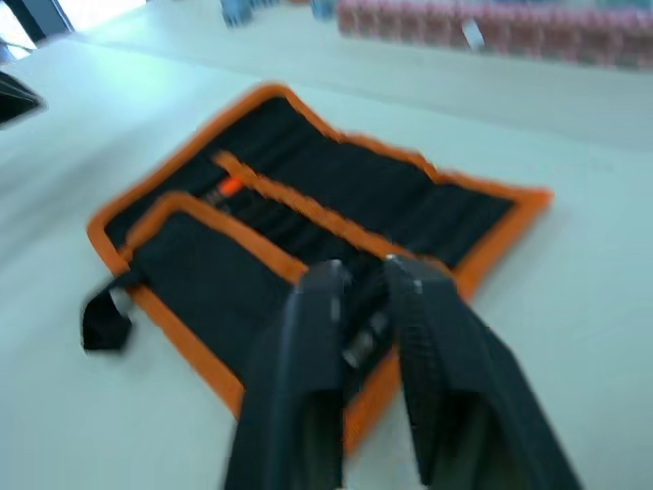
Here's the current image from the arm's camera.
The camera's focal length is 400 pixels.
Say the depth of point (x=338, y=132). Use m. Tell me briefly.
Answer:
0.280 m from the camera.
Find the difference in distance from the camera, point (x=555, y=72) versus point (x=310, y=188). Use m. Tell me briefly.
Answer:
Just about 0.060 m.
How far does point (x=191, y=221) lie from the point of view of this shot (m)? Tell me briefly.
Answer:
Estimated at 0.236 m.
How much extra depth does point (x=144, y=200) have over point (x=224, y=374) (m)? Tell me briefly.
Answer:
About 0.095 m further away.
For the log: distance between point (x=285, y=207) and point (x=310, y=188) (m)? Tell me briefly.
Answer:
I get 0.021 m.
distance from camera to point (x=285, y=207) (m)? Tell me briefly.
Answer:
0.234 m.
